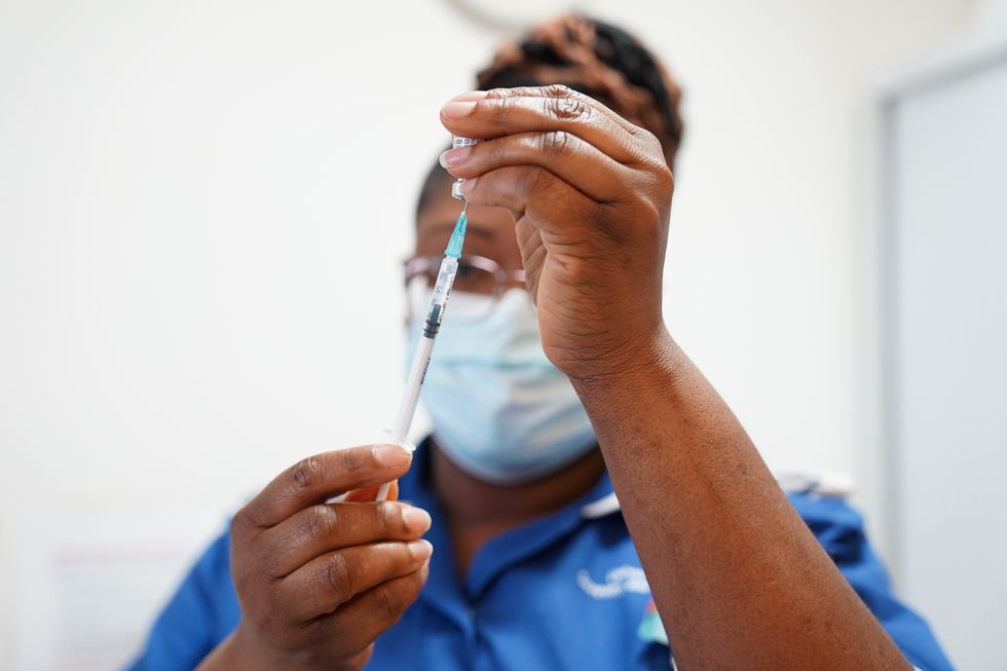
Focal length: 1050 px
1. Report the depth value at the vaccine vial.
approx. 48.5cm
2. Do you know how wide the vaccine vial is?
approx. 1.4cm
3. Which is the far one, the eyeglasses or the syringe seen at column 430, row 336?
the eyeglasses
4. What's the end-to-end length of the syringe seen at column 430, row 336?
approx. 16.4cm
5. How long would a straight line from the vaccine vial seen at column 454, row 146 to the syringe seen at column 430, row 336 be?
approx. 11.6cm
